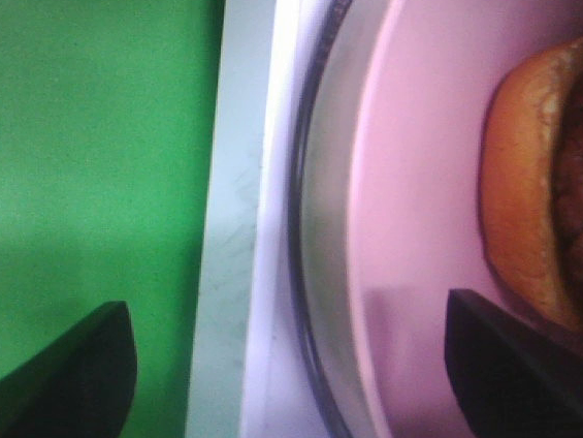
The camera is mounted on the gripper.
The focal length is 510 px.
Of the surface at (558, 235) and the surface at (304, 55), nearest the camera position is the surface at (304, 55).
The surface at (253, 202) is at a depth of 133 millimeters.
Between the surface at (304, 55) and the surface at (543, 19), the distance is 100 millimeters.
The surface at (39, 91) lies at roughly 143 millimeters from the camera.
